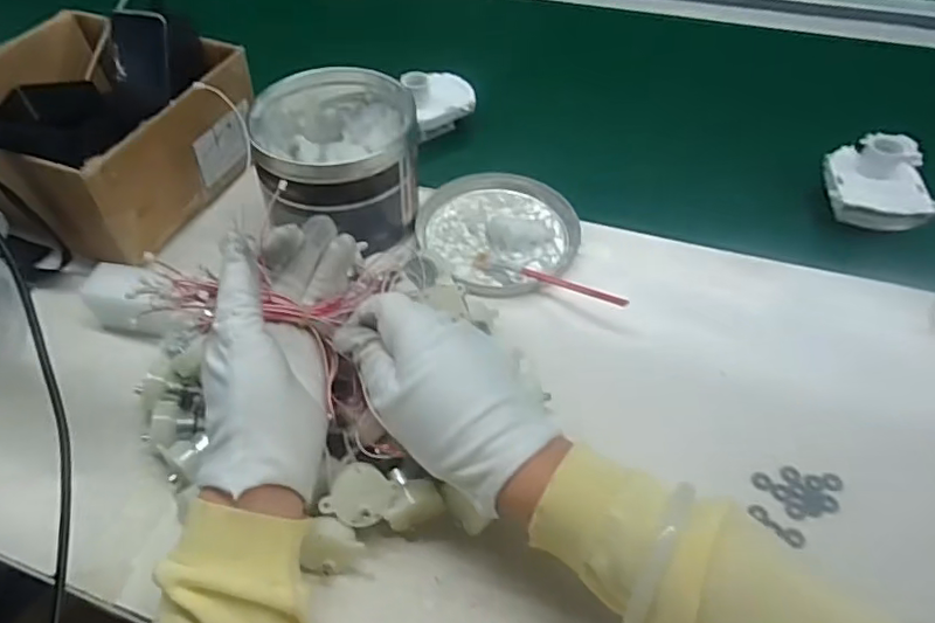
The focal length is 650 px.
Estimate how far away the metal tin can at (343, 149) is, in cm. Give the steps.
Opposite edges: (366, 69), (366, 254)
Real size ≈ 15.2 cm
Apparent size = 254 - 69 = 185 px
Depth = focal length * real size / apparent size = 650 * 15.2 / 185 = 53.4 cm
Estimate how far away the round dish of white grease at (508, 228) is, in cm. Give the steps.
Opposite edges: (415, 233), (582, 233)
Real size ≈ 13.9 cm
Apparent size = 582 - 415 = 167 px
Depth = focal length * real size / apparent size = 650 * 13.9 / 167 = 54.1 cm
